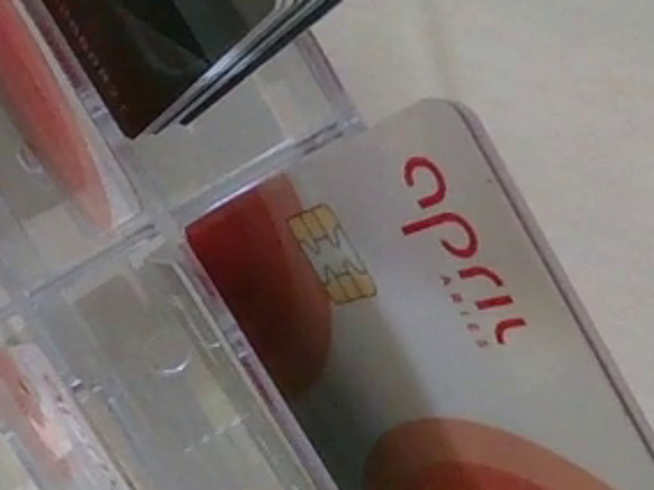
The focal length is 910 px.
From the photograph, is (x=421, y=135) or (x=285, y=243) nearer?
(x=421, y=135)

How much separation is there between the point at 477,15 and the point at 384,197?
10.6cm

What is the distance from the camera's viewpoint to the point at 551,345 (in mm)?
86

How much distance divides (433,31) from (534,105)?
1.03 inches

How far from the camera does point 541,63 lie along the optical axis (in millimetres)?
186

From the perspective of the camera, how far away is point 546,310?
0.08m

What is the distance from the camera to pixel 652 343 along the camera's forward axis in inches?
7.66

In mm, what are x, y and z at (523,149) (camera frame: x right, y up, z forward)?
(41, 20, 188)

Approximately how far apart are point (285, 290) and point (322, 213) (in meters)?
0.02

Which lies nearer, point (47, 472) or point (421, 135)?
point (421, 135)

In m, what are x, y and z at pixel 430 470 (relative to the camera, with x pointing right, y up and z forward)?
(0.012, -0.026, 0.106)

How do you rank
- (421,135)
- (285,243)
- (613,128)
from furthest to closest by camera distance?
(613,128) → (285,243) → (421,135)

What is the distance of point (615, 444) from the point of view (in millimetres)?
87

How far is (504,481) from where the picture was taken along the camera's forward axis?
0.10 meters

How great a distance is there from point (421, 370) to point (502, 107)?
3.97 inches

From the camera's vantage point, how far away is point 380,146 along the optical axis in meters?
0.09

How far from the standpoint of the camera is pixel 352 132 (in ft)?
0.29

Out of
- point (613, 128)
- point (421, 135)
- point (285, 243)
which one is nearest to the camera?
point (421, 135)

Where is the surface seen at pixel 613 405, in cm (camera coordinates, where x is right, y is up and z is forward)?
(2.7, -1.5, 8.5)

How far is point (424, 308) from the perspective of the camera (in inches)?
3.71

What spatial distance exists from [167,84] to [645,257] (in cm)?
12.9

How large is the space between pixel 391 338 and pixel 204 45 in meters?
0.04

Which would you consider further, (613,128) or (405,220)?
(613,128)
